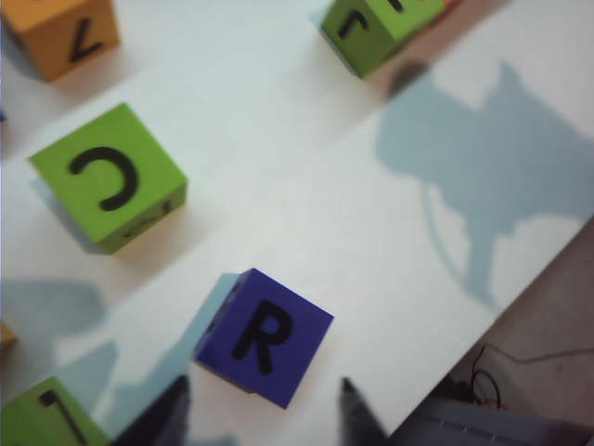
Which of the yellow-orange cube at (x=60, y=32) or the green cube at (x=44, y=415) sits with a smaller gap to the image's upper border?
the yellow-orange cube
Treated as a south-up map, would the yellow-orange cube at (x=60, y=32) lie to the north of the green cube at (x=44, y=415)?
no
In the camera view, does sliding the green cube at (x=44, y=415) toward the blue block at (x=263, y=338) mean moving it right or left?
right
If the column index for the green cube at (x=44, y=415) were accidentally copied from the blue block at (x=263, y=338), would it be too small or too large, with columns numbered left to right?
too large
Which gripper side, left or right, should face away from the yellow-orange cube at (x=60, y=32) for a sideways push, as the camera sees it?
right
